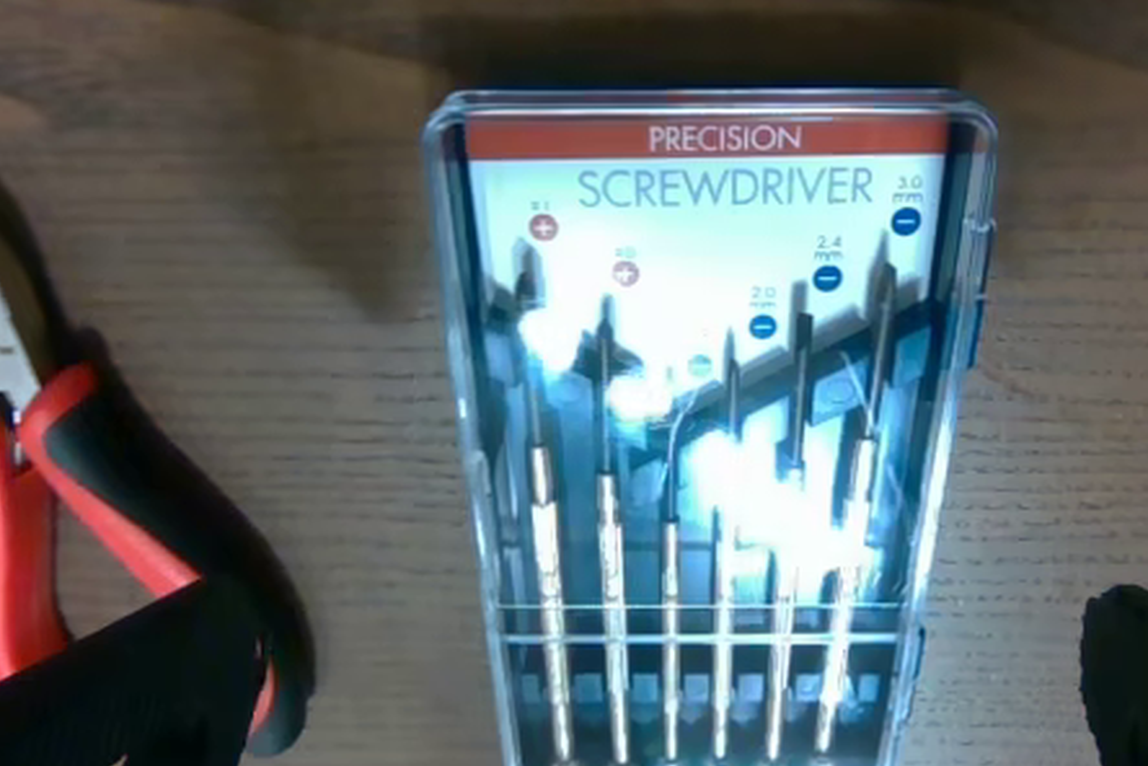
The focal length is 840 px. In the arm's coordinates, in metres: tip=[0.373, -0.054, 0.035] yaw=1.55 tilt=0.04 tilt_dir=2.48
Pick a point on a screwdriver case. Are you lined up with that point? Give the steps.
Screwdriver case: pixel (714, 247)
Where the gripper would land: (662, 442)
Gap right in the picture: about 0.007 m
Gap up in the picture: about 0.031 m
Picture right, in the arm's axes = (cos(yaw), sin(yaw)) = (cos(1.55), sin(1.55)) = (0.021, 1.000)
Picture up, in the arm's axes = (-sin(yaw), cos(yaw)) = (-1.000, 0.021)
Move = gap right * picture right + gap up * picture up = 0.007 * (0.021, 1.000) + 0.031 * (-1.000, 0.021) = (-0.031, 0.008) m
Goal = tip + move = (0.373, -0.054) + (-0.031, 0.008) = (0.342, -0.046) m
Distance to move = sqrt((-0.031)^2 + 0.008^2) = 0.032 m
Lined up (within 0.02 m)? 0.032 >= 0.02, so no
